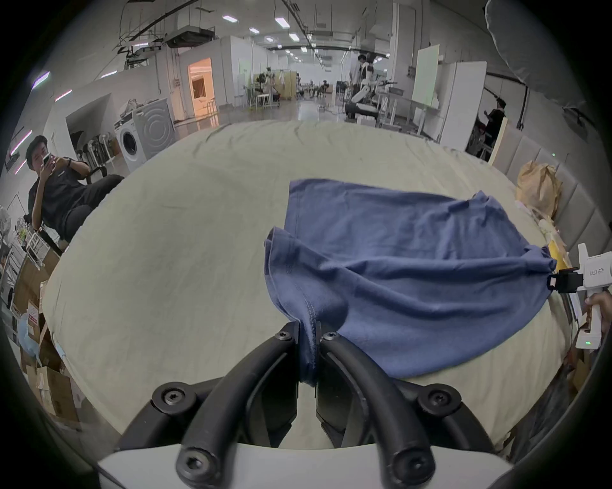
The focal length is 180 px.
[request] Camera distance of the point at 369,318?
[reply] Along the camera's viewing axis, the point at 369,318 is 16.1 centimetres out.
[request] For the log: distance between the point at 384,159 and the point at 270,315?
[reply] Straight-line distance, the point at 384,159 to the point at 270,315: 49.5 centimetres.
[request] Is the point at 170,146 further back in the scene than the point at 270,315? True or false?
[reply] true
[request] Which object, the point at 181,333 or the point at 384,159, has more distance to the camera?
[reply] Of the point at 181,333 and the point at 384,159, the one farther from the camera is the point at 384,159.
[request] What's the z-distance of the point at 376,113 from the camera?
[reply] The photo places the point at 376,113 at a depth of 285.1 centimetres.
[request] the depth at the point at 427,261?
[reply] The camera sees the point at 427,261 at a depth of 19.5 centimetres.
[request] In three-dimensional space, how far apart are the point at 369,318 and the point at 181,333?
[reply] The real-world distance between the point at 369,318 and the point at 181,333 is approximately 19.9 centimetres.
